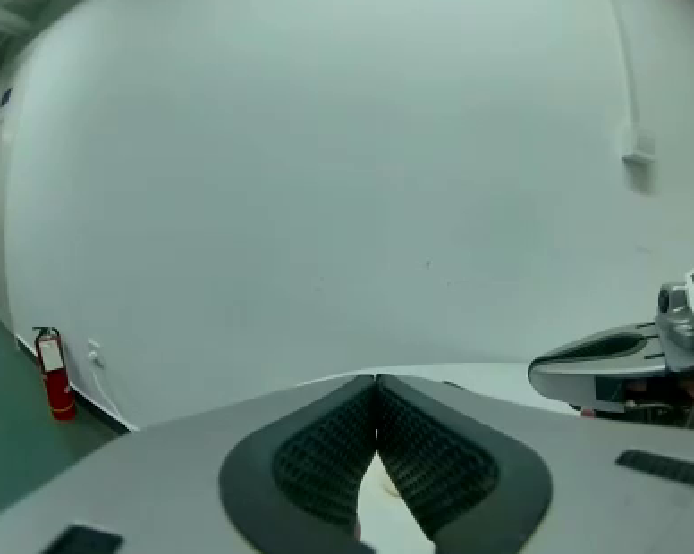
Input: Give the depth of the point at <247, 240> relative to the camera. Measure in inches. Leave out the unit.
Output: 27.4
Input: does the camera sit more than 40 in from the point at <453, 86>
Yes or no?
Output: No.
Input: What's the depth of the point at <424, 61> in this frame? Measure in inches. Leave out the unit.
Output: 20.6
Input: distance camera the point at <544, 297>
Measure in inches. Leave out the unit.
Output: 22.0
Input: In this picture, how far from the camera is the point at <344, 313>? Measure in inches. Leave out the unit.
Output: 26.3
Input: Please give distance of the point at <247, 240> from the point at <453, 86>. Measure in inches. Leave out the unit.
Output: 25.7
